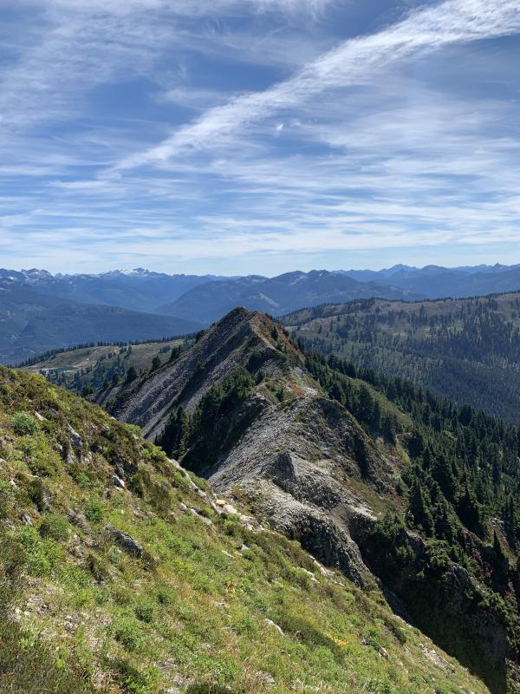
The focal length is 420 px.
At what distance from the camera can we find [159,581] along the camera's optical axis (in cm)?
1964

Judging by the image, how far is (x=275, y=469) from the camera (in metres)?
60.5

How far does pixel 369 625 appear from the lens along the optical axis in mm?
32875

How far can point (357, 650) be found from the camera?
26.0 m

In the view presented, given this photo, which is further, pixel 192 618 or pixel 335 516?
pixel 335 516

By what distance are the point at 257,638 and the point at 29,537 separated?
450 inches

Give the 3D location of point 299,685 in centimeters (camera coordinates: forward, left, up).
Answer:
(1742, -164, -1407)

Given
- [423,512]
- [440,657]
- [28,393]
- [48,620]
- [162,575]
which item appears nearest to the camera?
[48,620]

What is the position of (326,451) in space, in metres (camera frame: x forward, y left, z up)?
(73.06, -11.56, -18.21)

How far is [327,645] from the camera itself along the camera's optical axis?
2342 centimetres

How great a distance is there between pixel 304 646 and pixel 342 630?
9.02 meters

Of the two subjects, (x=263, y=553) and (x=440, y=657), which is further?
(x=440, y=657)

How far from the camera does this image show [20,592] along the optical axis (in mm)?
13570

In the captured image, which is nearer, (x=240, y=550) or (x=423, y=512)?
(x=240, y=550)

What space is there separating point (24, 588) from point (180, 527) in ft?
48.4

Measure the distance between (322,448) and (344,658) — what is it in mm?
50427

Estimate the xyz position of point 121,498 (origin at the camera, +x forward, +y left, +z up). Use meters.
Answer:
(25.98, 8.57, -9.38)

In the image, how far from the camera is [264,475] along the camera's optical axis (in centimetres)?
5906

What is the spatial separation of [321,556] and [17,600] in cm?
4083

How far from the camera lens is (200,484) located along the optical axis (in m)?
41.7

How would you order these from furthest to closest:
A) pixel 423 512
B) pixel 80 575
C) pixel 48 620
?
1. pixel 423 512
2. pixel 80 575
3. pixel 48 620

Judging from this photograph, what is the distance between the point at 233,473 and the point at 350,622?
35494mm

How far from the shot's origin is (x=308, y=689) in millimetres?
17562
